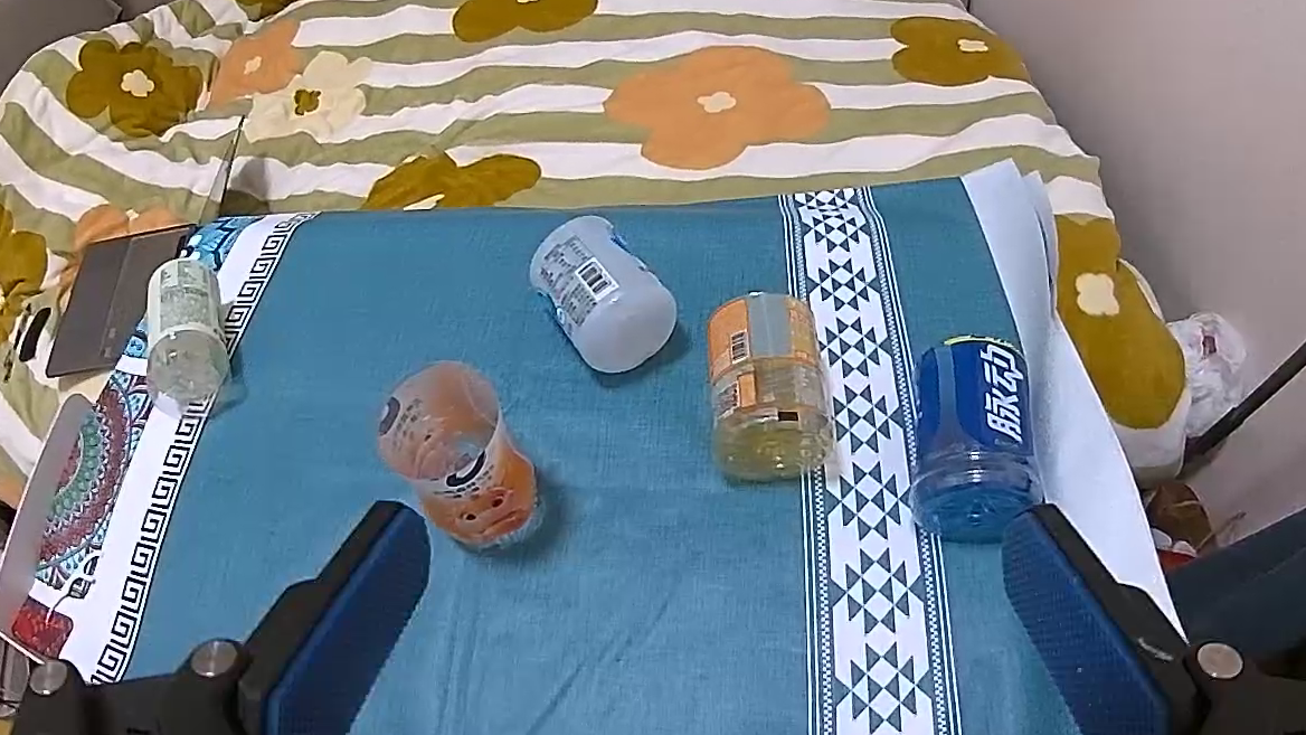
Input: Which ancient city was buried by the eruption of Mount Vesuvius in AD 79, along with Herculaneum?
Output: Pompeii
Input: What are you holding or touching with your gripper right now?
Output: I'm not holding anything.
Input: Seen from the camera, which is farther off, the object @ (x=187, y=324) or the orange-printed cup @ (x=460, y=454)?
Output: The object @ (x=187, y=324).
Input: Length of the orange-and-yellow cup @ (x=770, y=388) (cm)?
Output: 9.8 cm.
Input: Of the white-labelled cup @ (x=602, y=309) and the blue cup @ (x=974, y=436), which has the smaller depth?
Output: The blue cup.
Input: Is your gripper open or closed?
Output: Wide open
Input: How wide does the hand have to open to take the white-labelled cup @ (x=602, y=309) (cm)?
Output: 5.8 cm.
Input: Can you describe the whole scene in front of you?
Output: Several cut-down plastic bottles or cups are spread out on a teal cloth with patterned white bands. Behind it is a bed or similar surface covered in striped fabric with large orange, cream and olive flowers. My two gripper fingers reach in from the bottom of the view.
